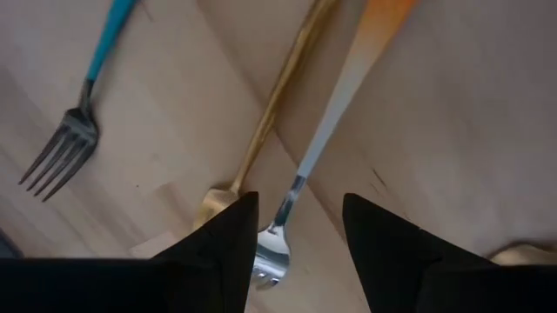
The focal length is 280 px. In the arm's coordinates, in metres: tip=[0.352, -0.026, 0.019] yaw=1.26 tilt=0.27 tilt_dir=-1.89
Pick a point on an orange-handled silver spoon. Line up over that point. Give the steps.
Orange-handled silver spoon: pixel (335, 113)
Going straight down, the gripper lands at: (317, 178)
Gap right in the image ≈ 0.007 m
Gap up in the image ≈ 0.033 m
Image right, in the arm's axes = (cos(yaw), sin(yaw)) = (cos(1.26), sin(1.26)) = (0.306, 0.952)
Image up, in the arm's axes = (-sin(yaw), cos(yaw)) = (-0.952, 0.306)
Move = gap right · image right + gap up · image up = 0.007 · (0.306, 0.952) + 0.033 · (-0.952, 0.306) = (-0.029, 0.017) m
Goal = tip + move = (0.352, -0.026) + (-0.029, 0.017) = (0.323, -0.009) m
Distance to move = √((-0.029)² + 0.017²) = 0.034 m
Already lined up (within 0.02 m)? 0.034 ≥ 0.02, so no
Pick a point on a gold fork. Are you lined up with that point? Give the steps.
Gold fork: pixel (274, 103)
Going straight down, the gripper lands at: (317, 178)
Gap right in the image ≈ -0.020 m
Gap up in the image ≈ 0.036 m
Image right, in the arm's axes = (cos(yaw), sin(yaw)) = (cos(1.26), sin(1.26)) = (0.306, 0.952)
Image up, in the arm's axes = (-sin(yaw), cos(yaw)) = (-0.952, 0.306)
Move = gap right · image right + gap up · image up = -0.020 · (0.306, 0.952) + 0.036 · (-0.952, 0.306) = (-0.040, -0.008) m
Goal = tip + move = (0.352, -0.026) + (-0.040, -0.008) = (0.312, -0.034) m
Distance to move = √((-0.040)² + (-0.008)²) = 0.041 m
Lined up (within 0.02 m)? 0.041 ≥ 0.02, so no
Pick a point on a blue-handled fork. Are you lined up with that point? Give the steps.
Blue-handled fork: pixel (75, 130)
Going straight down, the gripper lands at: (317, 178)
Gap right in the image ≈ -0.133 m
Gap up in the image ≈ 0.018 m
Image right, in the arm's axes = (cos(yaw), sin(yaw)) = (cos(1.26), sin(1.26)) = (0.306, 0.952)
Image up, in the arm's axes = (-sin(yaw), cos(yaw)) = (-0.952, 0.306)
Move = gap right · image right + gap up · image up = -0.133 · (0.306, 0.952) + 0.018 · (-0.952, 0.306) = (-0.058, -0.121) m
Goal = tip + move = (0.352, -0.026) + (-0.058, -0.121) = (0.294, -0.147) m
Distance to move = √((-0.058)² + (-0.121)²) = 0.134 m
Lined up (within 0.02 m)? 0.134 ≥ 0.02, so no
